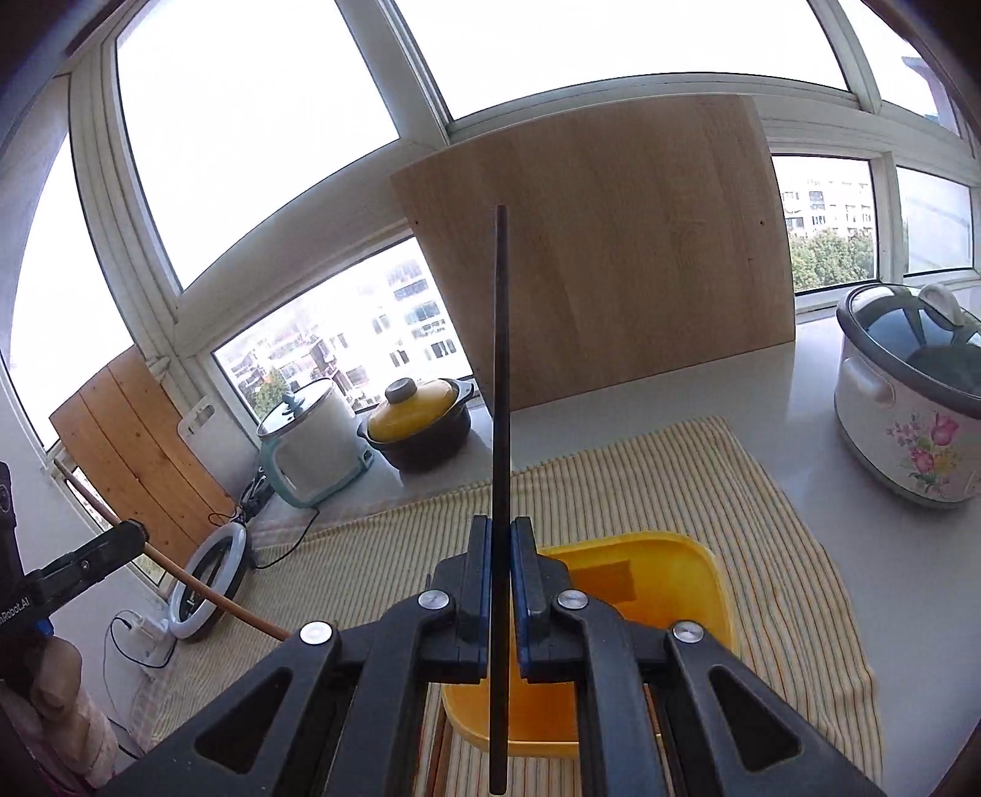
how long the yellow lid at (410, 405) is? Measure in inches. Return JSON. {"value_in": 5.7}
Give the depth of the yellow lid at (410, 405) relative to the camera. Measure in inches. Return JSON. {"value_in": 21.0}
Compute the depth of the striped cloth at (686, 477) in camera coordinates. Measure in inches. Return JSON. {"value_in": 14.5}
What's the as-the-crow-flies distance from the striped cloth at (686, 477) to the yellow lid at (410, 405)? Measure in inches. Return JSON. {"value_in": 14.9}
